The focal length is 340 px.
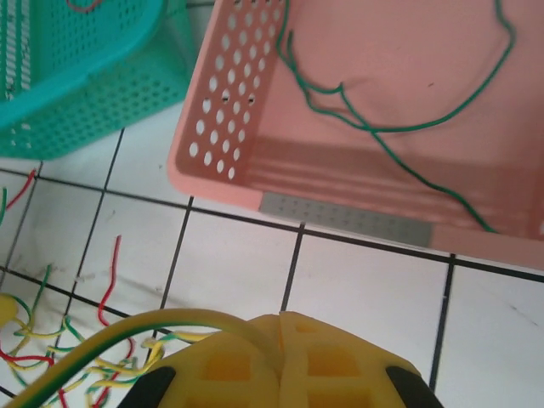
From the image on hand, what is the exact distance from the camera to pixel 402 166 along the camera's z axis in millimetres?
226

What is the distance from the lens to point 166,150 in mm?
303

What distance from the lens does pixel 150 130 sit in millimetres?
315

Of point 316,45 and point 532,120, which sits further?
point 316,45

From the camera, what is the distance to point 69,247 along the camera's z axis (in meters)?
0.319

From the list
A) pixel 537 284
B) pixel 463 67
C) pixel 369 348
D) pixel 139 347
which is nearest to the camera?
pixel 369 348

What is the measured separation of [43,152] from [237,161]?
8.06 inches

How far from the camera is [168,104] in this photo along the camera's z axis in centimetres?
30.2

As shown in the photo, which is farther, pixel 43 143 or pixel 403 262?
pixel 43 143

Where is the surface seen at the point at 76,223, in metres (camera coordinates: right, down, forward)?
(-0.189, 0.015, 0.323)

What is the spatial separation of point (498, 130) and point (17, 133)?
350mm

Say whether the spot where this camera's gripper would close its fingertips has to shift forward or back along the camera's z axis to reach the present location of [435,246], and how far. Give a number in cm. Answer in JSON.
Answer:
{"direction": "forward", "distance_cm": 4.6}

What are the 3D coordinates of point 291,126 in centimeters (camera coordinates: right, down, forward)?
(1.6, -6.3, 26.2)

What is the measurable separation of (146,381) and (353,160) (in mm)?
208

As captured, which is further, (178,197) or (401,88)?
(178,197)

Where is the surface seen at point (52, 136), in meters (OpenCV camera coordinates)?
(-0.191, -0.062, 0.290)

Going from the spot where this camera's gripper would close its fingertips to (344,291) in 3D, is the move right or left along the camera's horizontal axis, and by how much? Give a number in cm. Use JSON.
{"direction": "right", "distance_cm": 4.7}

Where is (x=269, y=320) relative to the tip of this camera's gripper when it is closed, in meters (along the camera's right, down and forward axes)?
(-0.003, -0.006, -0.009)

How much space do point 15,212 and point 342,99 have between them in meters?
0.355

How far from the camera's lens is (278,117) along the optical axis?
26.7 cm

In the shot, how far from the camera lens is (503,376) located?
18.7cm

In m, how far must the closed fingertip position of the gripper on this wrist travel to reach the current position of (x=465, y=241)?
0.090

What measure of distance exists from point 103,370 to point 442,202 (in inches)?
11.26

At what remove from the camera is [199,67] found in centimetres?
20.2

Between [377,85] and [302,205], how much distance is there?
13.7 cm

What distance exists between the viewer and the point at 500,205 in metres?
0.202

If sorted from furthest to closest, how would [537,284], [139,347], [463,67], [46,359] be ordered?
[46,359]
[139,347]
[463,67]
[537,284]
